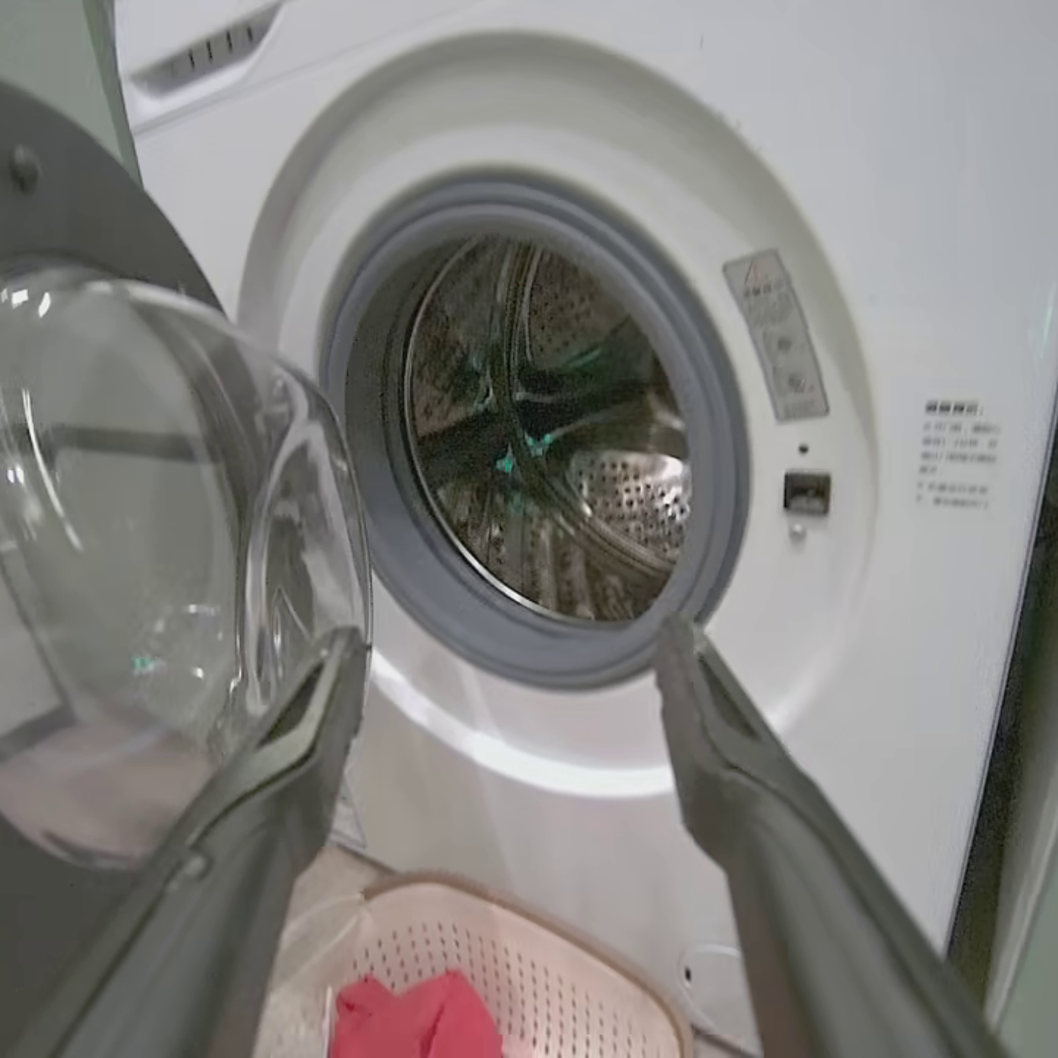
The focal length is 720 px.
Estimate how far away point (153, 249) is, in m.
0.32
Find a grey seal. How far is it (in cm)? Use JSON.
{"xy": [366, 426], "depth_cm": 56.7}
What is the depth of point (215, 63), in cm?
47.7
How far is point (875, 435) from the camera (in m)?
0.32
